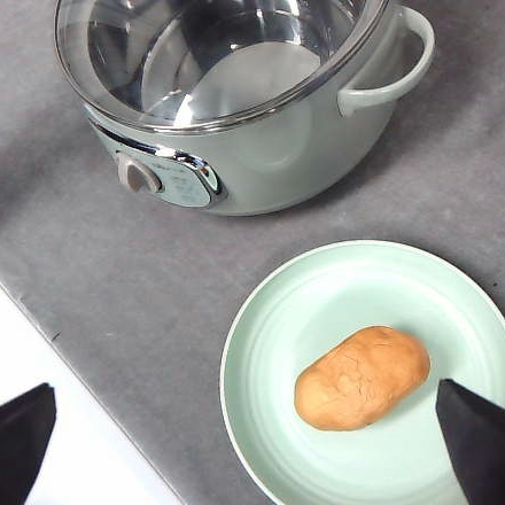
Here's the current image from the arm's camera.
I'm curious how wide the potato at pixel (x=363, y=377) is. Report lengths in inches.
2.0in.

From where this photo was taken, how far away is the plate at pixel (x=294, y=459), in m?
0.365m.

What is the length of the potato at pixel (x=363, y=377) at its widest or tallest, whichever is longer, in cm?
9.1cm.

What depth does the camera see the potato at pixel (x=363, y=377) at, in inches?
12.8in.

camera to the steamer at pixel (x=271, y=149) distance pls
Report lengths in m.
0.342m.

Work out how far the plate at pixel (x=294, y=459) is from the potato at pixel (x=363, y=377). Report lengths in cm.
8.6cm.

